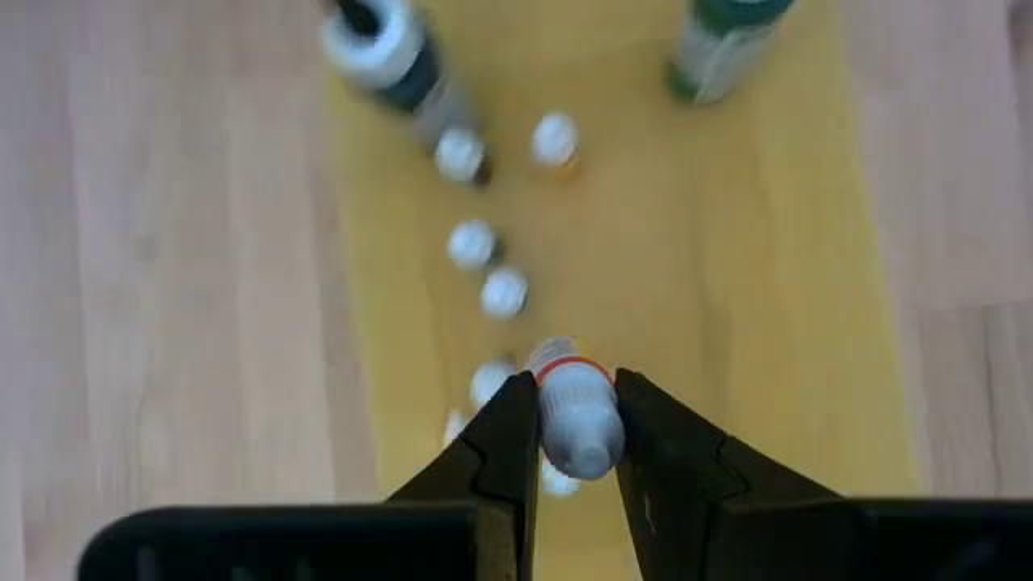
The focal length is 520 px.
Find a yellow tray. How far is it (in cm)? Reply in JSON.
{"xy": [698, 257], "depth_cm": 24.3}
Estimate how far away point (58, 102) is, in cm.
29.3
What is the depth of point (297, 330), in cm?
27.2
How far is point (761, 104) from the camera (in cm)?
23.9
